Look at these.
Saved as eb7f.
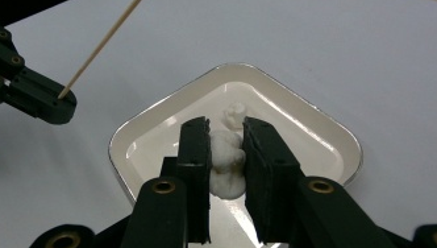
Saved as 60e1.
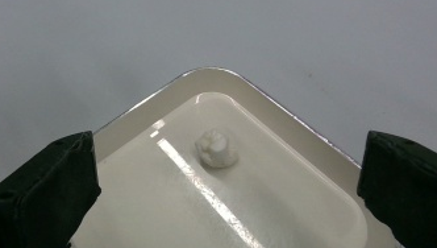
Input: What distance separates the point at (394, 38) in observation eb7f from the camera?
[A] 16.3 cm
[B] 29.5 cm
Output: B
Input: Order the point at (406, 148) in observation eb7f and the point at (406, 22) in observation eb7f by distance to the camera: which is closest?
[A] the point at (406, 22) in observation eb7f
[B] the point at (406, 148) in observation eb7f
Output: B
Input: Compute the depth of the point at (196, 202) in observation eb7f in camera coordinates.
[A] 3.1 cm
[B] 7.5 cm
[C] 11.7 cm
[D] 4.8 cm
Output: B
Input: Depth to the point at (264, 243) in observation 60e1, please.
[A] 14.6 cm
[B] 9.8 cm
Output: A
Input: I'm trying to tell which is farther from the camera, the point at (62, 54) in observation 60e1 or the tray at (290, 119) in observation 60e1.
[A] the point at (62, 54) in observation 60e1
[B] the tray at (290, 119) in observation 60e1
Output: A
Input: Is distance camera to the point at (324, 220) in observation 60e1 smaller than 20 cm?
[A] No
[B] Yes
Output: B
